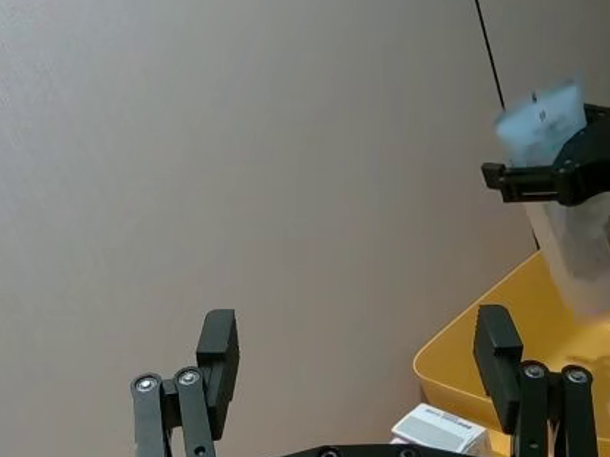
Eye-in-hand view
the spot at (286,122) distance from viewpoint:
40.8 cm
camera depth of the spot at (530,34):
55.5 cm
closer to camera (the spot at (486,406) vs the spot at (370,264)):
the spot at (486,406)
